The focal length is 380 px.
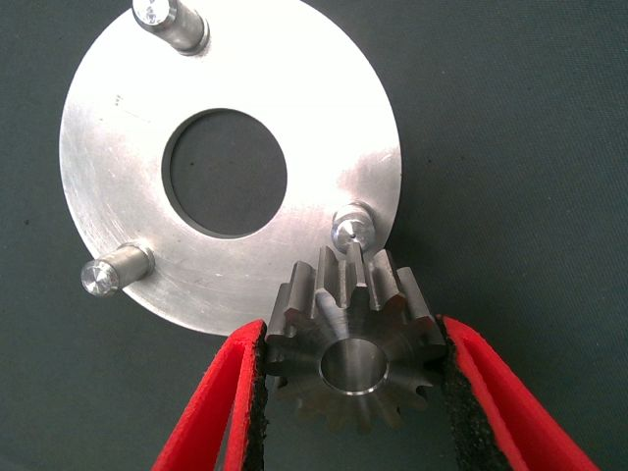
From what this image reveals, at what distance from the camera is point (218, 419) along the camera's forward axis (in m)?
0.075

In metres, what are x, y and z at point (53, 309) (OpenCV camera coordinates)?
(-0.120, 0.030, 0.170)

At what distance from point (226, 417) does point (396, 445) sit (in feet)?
0.398

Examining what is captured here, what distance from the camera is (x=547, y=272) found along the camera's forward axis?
0.148 m

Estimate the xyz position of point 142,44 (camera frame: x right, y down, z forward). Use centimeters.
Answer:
(-6.2, -7.1, 13.4)

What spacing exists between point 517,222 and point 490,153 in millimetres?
29

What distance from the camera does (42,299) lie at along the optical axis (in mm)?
170

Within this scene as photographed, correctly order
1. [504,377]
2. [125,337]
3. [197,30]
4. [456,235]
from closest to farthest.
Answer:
[504,377] → [197,30] → [456,235] → [125,337]

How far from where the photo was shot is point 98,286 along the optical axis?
0.128 metres

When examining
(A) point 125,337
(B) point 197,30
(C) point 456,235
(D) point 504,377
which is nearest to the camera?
(D) point 504,377

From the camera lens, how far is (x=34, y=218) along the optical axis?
0.526ft

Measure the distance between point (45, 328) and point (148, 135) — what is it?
106 millimetres

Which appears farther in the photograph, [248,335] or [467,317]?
[467,317]

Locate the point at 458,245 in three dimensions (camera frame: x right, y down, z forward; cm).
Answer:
(5.6, 0.1, 14.8)

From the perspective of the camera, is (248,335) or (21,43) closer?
(248,335)

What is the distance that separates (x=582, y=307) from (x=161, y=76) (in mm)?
185

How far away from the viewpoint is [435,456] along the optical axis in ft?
0.558

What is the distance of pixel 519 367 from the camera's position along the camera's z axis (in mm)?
158

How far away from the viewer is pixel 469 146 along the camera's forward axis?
5.49 inches

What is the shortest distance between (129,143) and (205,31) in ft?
0.164

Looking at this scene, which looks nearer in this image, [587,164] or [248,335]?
[248,335]

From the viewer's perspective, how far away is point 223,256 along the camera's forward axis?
15.0 cm

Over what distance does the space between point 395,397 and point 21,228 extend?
170 millimetres
